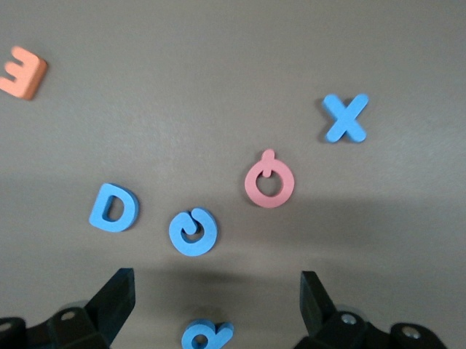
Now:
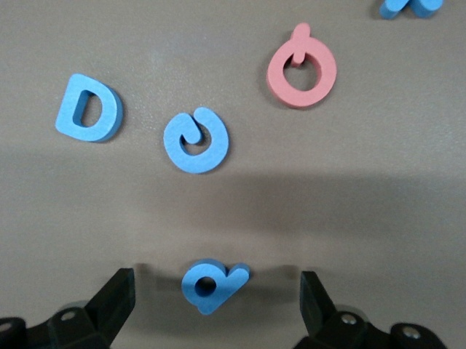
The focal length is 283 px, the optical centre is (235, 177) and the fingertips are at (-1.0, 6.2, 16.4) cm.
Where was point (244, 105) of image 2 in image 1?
[228, 205]
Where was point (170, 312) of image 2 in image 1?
out of view
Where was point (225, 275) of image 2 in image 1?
[214, 333]
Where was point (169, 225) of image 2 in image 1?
[171, 294]
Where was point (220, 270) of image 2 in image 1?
[211, 329]
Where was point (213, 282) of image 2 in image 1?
[205, 338]
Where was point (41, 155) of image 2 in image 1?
[76, 241]
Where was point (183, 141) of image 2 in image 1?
[184, 232]
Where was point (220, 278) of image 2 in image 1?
[211, 335]
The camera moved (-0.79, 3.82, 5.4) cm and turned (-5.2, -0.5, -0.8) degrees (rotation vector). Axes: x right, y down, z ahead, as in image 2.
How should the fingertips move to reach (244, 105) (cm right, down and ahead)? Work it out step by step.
Same point in image 1: (228, 205)
Lens distortion: small
Corrected for the turn = (228, 205) rotated by (5.2, 0.5, 0.8) degrees = (230, 179)
Parallax in y = 179 − 105 = 74 px
Pixels from centre = 179 − 177 = 2 px
Depth = (focal length × move down − pixels from centre × move ahead) / parallax = (283 × 3.82 − 2 × 5.4) / 74 = (1081.06 − 10.8) / 74 = 1070.26 / 74 = 14.5 cm
Right of the camera = (x − centre x) × depth / focal length = (244 − 235) × 14.5 / 283 = 0.5 cm
Down from the camera = (y − centre y) × depth / focal length = (105 − 177) × 14.5 / 283 = -3.7 cm
Offset = (right, down, depth) − fingertips = (0.5, -3.7, 14.5) − (-1.0, 6.2, 16.4) = (1.5, -9.9, -1.9) cm
Between the fingers? no
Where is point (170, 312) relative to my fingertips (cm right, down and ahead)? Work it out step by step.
Same point in image 1: out of view, so can't triangulate
Depth by eye ≈ 15.6 cm
Right of the camera = (x − centre x) × depth / focal length = (170 − 235) × 15.6 / 283 = -3.6 cm
Down from the camera = (y − centre y) × depth / focal length = (312 − 177) × 15.6 / 283 = 7.4 cm
Offset = (right, down, depth) − fingertips = (-3.6, 7.4, 15.6) − (-1.0, 6.2, 16.4) = (-2.6, 1.2, -0.8) cm
Between the fingers? maybe
